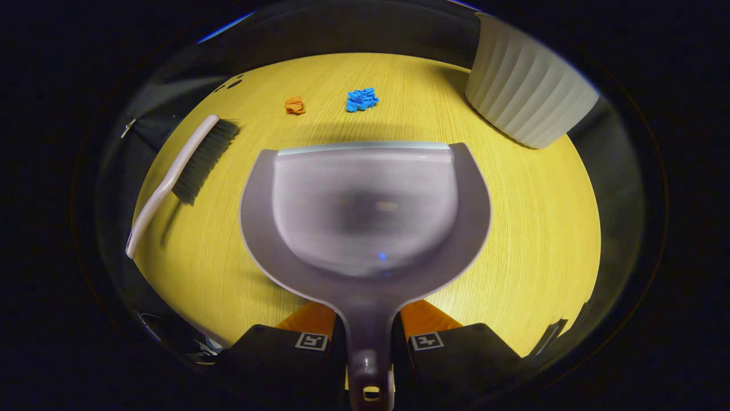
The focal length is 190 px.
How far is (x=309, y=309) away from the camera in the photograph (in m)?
0.101

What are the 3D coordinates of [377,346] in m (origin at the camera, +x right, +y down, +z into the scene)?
(0.006, 0.087, 0.075)

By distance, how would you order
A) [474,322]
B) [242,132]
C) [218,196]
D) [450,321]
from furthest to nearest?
[242,132] > [218,196] > [474,322] > [450,321]

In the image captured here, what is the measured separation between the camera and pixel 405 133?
0.595 feet

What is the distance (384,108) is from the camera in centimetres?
19.7

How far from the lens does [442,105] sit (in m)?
0.203

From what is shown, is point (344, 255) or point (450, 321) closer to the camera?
point (450, 321)

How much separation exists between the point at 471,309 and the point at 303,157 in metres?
0.227

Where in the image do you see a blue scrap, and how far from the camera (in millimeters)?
[362, 100], 182 millimeters

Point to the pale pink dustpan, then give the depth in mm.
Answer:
(365, 210), 155 mm

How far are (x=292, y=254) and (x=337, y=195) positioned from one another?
71 mm

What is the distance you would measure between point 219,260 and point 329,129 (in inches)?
8.06

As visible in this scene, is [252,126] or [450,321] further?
[252,126]

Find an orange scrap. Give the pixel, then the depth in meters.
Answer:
[295,105], 0.187 meters

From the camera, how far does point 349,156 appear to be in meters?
0.161

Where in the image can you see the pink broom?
(182, 166)

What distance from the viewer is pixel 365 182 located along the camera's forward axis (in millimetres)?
160

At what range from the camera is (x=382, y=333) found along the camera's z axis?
0.275ft

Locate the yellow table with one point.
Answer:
(541, 228)

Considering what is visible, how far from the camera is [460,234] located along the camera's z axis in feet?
0.439

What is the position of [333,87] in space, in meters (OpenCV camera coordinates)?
(-0.051, -0.220, 0.221)

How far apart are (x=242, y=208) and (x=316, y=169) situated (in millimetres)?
78
